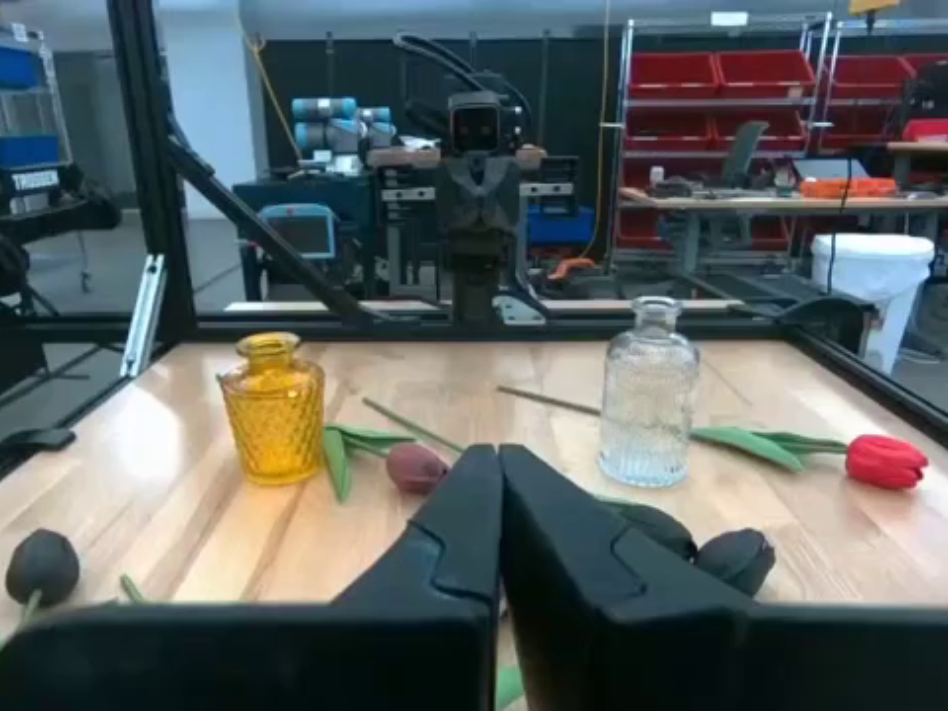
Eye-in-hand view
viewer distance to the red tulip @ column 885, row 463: 0.432 meters.
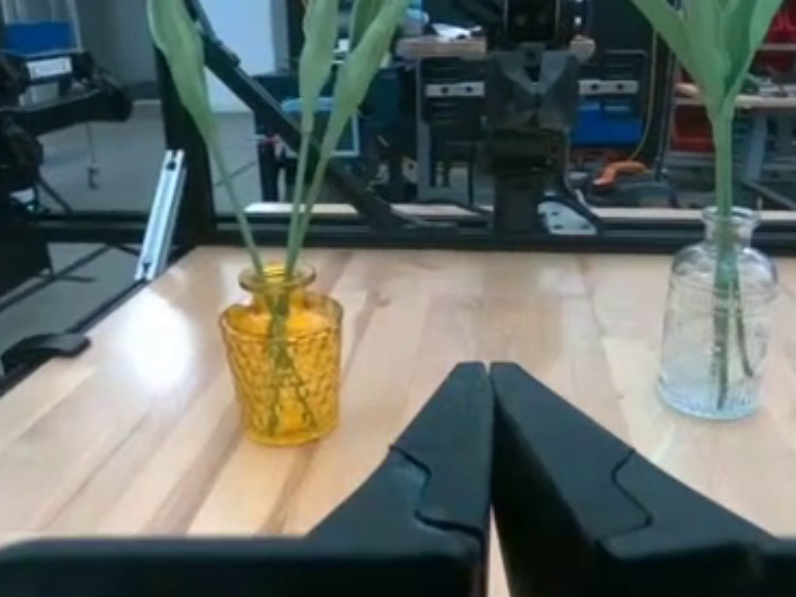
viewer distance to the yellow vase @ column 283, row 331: 0.402 meters.
